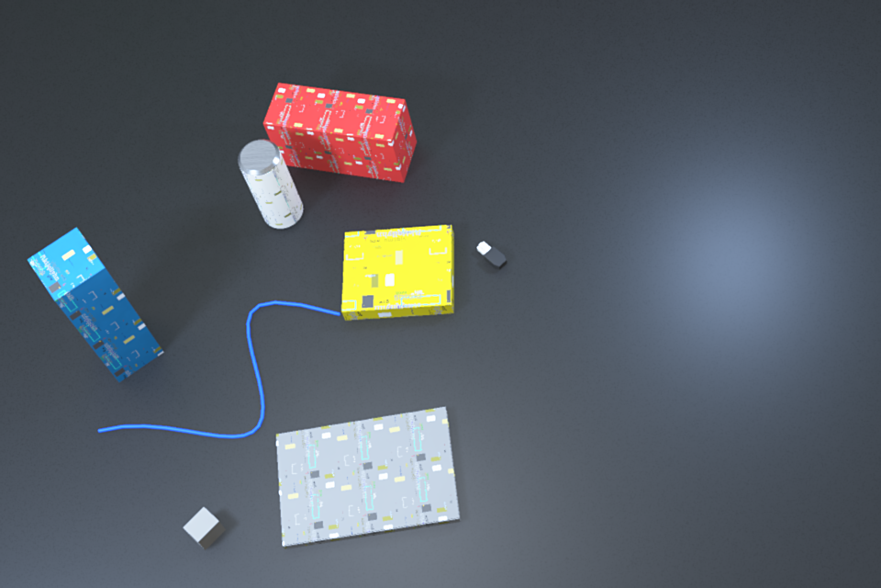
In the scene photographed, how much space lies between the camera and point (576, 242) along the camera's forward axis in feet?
5.95

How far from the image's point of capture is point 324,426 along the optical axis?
172.8cm

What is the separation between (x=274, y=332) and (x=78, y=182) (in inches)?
14.96

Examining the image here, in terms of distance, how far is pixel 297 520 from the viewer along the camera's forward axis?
167.6 centimetres

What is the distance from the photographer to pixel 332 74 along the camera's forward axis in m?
2.00

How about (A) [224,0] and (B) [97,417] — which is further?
(A) [224,0]

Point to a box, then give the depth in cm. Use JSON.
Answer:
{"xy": [398, 273], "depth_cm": 180.1}

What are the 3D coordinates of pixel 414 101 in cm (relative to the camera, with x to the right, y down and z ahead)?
(-3.5, -25.8, 195.4)

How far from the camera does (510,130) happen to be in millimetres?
1908

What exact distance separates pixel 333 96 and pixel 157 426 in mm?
471

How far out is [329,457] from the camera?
1.71 metres

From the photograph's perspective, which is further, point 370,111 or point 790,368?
point 370,111

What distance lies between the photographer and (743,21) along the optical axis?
6.361ft

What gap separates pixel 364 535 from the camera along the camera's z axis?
1662 mm

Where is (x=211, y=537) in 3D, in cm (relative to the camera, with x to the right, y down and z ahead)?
(-26.4, 28.0, 167.9)

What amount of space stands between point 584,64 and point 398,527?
0.68 metres

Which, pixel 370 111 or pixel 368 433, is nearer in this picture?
pixel 368 433

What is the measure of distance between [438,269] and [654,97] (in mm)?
377
